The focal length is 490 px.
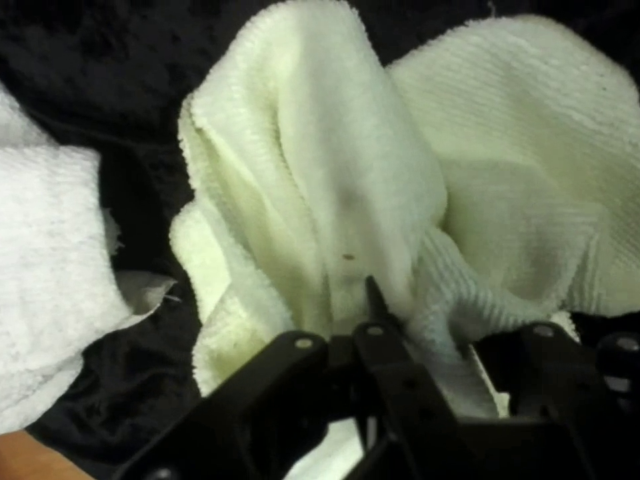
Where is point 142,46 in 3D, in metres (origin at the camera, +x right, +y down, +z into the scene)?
(-0.062, -0.068, 0.176)

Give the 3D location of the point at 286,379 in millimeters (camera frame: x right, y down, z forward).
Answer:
(-7, 30, 106)

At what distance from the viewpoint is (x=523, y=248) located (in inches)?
5.51

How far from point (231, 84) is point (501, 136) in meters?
0.08

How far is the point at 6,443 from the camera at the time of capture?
31.7cm

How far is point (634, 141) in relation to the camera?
13.1cm

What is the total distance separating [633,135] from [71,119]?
0.19 m

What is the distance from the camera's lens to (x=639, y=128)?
5.15 inches

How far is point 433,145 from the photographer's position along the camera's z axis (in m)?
0.15

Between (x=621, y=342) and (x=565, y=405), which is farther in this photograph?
(x=621, y=342)

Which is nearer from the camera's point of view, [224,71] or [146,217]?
[224,71]

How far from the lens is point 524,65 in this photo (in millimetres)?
132

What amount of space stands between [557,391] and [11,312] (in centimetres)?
17.7

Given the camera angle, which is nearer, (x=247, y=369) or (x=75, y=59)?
(x=247, y=369)

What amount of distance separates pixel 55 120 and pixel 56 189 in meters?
0.04

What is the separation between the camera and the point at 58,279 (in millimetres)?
174

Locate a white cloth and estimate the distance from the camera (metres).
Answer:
(0, 266), 0.175 metres

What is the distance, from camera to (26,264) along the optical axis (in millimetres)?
174

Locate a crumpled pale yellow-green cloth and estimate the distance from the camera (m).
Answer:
(347, 167), 0.139 m
